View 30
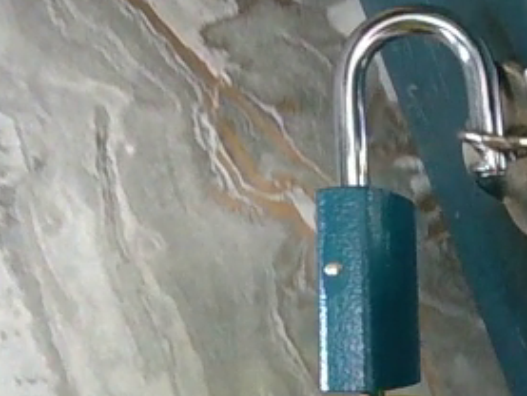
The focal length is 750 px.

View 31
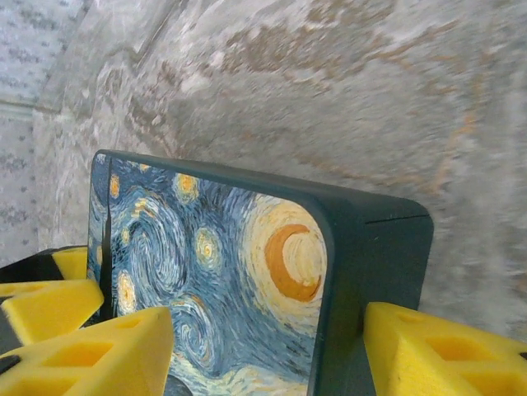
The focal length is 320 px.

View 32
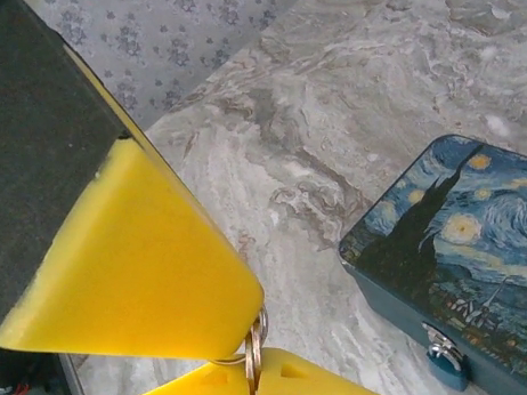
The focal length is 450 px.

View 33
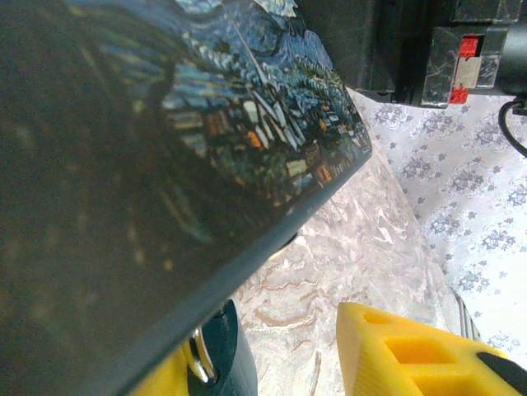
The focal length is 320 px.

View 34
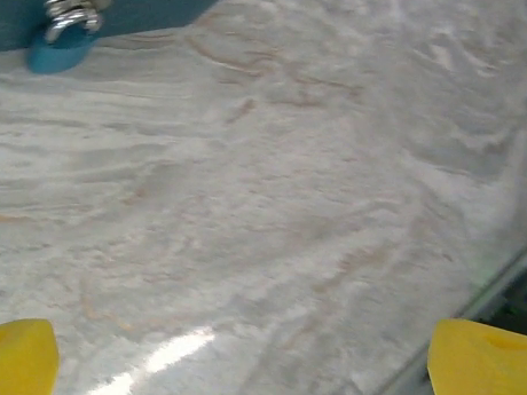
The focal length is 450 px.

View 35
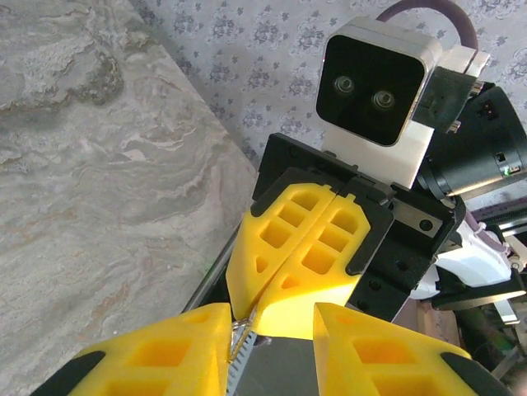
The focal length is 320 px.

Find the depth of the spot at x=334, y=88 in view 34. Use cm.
30.5cm
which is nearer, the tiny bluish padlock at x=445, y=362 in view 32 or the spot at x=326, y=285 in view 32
The tiny bluish padlock at x=445, y=362 in view 32
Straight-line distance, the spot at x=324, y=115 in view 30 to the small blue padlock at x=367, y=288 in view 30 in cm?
5.7cm
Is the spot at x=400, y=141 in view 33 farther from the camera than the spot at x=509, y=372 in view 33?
Yep
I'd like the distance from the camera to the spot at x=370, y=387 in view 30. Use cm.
8.3cm
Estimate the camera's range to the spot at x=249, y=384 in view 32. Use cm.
7.6cm
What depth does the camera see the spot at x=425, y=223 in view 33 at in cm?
59.1cm
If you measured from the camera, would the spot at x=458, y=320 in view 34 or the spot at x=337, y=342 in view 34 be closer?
The spot at x=458, y=320 in view 34
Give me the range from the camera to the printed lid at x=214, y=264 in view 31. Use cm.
11.8cm
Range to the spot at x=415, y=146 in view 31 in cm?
13.3cm
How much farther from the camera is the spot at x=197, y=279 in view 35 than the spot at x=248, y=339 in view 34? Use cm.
23.7cm
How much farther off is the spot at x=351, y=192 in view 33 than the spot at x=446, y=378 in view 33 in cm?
27.3cm
